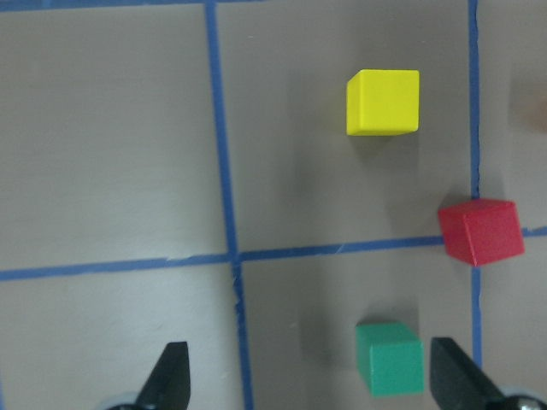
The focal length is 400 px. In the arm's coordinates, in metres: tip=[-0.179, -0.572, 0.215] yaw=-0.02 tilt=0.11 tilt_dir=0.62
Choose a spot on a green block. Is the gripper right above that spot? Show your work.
Green block: at (390, 350)
Where the gripper would land: (271, 254)
Error right in the picture ≈ 0.101 m
Error up in the picture ≈ -0.081 m
Picture right, in the arm's axes = (cos(yaw), sin(yaw)) = (cos(-0.02), sin(-0.02)) = (1.000, -0.020)
Picture up, in the arm's axes = (-sin(yaw), cos(yaw)) = (0.020, 1.000)
Move = error right · picture right + error up · picture up = 0.101 · (1.000, -0.020) + (-0.081) · (0.020, 1.000) = (0.099, -0.083) m
Goal = tip + move = (-0.179, -0.572) + (0.099, -0.083) = (-0.080, -0.655) m
Distance to move = √(0.099² + (-0.083)²) = 0.129 m
Lined up (within 0.02 m)? 0.129 ≥ 0.02, so no
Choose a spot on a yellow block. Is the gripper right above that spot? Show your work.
Yellow block: at (382, 96)
Where the gripper would land: (271, 254)
Error right in the picture ≈ 0.090 m
Error up in the picture ≈ 0.138 m
Picture right, in the arm's axes = (cos(yaw), sin(yaw)) = (cos(-0.02), sin(-0.02)) = (1.000, -0.020)
Picture up, in the arm's axes = (-sin(yaw), cos(yaw)) = (0.020, 1.000)
Move = error right · picture right + error up · picture up = 0.090 · (1.000, -0.020) + 0.138 · (0.020, 1.000) = (0.093, 0.136) m
Goal = tip + move = (-0.179, -0.572) + (0.093, 0.136) = (-0.086, -0.436) m
Distance to move = √(0.093² + 0.136²) = 0.165 m
Lined up (within 0.02 m)? 0.165 ≥ 0.02, so no
